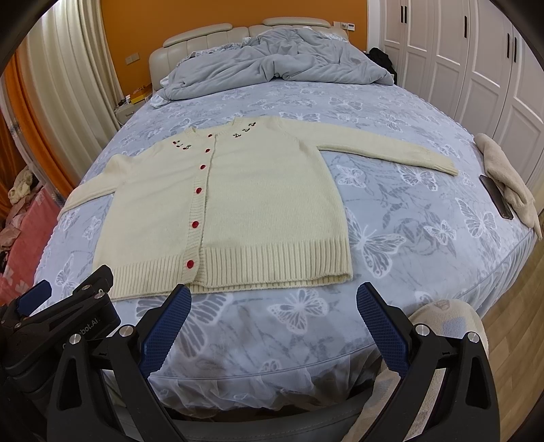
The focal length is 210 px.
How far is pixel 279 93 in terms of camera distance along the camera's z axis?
0.79 metres

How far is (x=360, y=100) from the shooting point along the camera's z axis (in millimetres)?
720

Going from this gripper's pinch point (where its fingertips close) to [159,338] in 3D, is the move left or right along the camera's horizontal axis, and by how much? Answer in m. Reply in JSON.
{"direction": "left", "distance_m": 0.049}

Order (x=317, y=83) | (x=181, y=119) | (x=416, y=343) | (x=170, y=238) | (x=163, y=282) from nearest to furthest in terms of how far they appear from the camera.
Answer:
1. (x=416, y=343)
2. (x=163, y=282)
3. (x=170, y=238)
4. (x=181, y=119)
5. (x=317, y=83)

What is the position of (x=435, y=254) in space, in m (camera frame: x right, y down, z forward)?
(0.269, 0.041, 0.274)

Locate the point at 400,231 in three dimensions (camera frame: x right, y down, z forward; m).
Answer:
(0.213, 0.003, 0.311)

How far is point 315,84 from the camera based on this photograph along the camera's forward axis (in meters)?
0.88

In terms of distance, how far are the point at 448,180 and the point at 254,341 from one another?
558 mm

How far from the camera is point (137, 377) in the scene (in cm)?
4.5

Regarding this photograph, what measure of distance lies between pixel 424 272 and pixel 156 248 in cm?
43.4

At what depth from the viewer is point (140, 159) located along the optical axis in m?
0.52

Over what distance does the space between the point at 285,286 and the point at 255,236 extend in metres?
0.09

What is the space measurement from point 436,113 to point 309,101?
2.218ft

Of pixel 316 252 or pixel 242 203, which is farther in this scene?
pixel 242 203

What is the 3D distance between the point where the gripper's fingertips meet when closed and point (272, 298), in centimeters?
14.9

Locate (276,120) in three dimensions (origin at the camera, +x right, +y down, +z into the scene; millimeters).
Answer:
(9, -322, 571)

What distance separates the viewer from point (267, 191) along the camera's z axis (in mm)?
372

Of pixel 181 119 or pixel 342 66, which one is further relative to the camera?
pixel 342 66

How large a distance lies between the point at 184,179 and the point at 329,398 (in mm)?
486

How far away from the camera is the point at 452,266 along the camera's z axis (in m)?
0.25

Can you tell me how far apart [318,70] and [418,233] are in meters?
1.05

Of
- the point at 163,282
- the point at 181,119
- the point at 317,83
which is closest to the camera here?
the point at 163,282

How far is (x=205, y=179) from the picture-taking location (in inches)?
15.83

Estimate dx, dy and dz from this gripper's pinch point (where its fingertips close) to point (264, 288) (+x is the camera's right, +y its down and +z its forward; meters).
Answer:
(-0.013, 0.041, 0.145)

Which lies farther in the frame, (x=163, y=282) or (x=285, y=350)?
(x=163, y=282)

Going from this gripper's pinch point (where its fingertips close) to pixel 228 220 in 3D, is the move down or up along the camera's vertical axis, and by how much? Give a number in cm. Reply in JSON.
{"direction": "up", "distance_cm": 5.1}

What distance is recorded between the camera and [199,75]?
91.4 centimetres
